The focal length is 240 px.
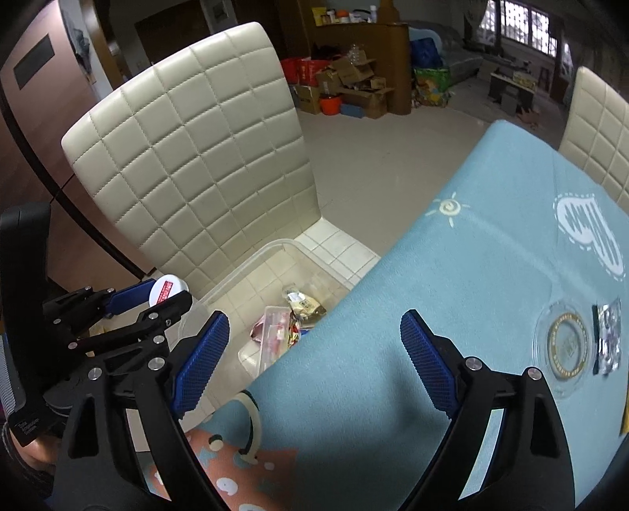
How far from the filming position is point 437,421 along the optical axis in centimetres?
11.5

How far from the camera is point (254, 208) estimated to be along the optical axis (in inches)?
19.27

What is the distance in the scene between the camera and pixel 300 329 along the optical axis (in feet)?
1.491

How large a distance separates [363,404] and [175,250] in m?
0.416

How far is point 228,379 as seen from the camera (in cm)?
44.0

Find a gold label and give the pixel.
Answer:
[568,346]

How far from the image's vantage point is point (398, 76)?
152.9 cm

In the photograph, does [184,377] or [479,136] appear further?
[479,136]

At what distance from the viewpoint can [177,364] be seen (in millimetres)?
71

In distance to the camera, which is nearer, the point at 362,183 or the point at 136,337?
the point at 136,337

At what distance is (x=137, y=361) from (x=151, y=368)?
38mm

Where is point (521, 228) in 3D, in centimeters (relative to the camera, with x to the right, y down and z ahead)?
(21.2, -2.4, 17.9)

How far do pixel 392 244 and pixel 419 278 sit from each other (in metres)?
0.969

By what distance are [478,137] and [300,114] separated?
5.442ft

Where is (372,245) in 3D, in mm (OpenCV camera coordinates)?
(275, -33, 1120)

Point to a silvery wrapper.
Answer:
(609, 338)

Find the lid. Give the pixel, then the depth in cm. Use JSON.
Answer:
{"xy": [165, 289], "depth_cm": 17.8}

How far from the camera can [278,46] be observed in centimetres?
203.9

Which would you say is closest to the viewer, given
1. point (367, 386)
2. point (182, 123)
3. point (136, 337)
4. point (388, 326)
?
point (136, 337)

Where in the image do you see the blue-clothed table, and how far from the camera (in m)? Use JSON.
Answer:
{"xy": [471, 275], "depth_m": 0.168}

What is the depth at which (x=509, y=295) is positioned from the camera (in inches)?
5.88
